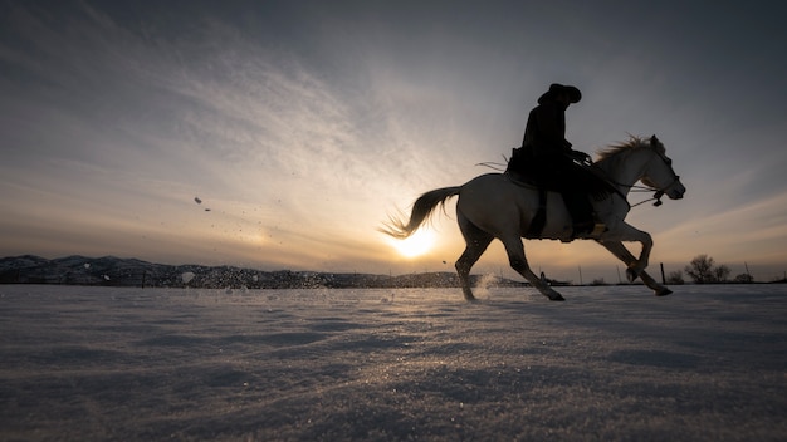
More than 10 feet between the camera and point (x=570, y=190)? Answer: yep
What's the camera's distance to the rider at (x=558, y=155)? No need to be exact. Tell me briefly. Answer: Close to 13 feet.
I need to know if the white horse at (x=522, y=206) is closer than 7.8 feet to the camera. Answer: nope
What's the depth to point (x=611, y=207)? No need to be exact. Tell me briefly. Answer: It's 14 feet away.
What depth would a depth sensor at the camera report for point (x=582, y=167)? No need to be exact. Tell me briefly. Answer: Roughly 14 feet.
Along the viewing direction, how far away is point (x=552, y=118)? No need to be exact. Tell me briefly. Answer: Looks like 14 feet.
How far are the white horse at (x=522, y=206) and the rider at (x=558, y=155) from each other? No need to be exact. Tell me briefly. Answer: Around 2 feet.
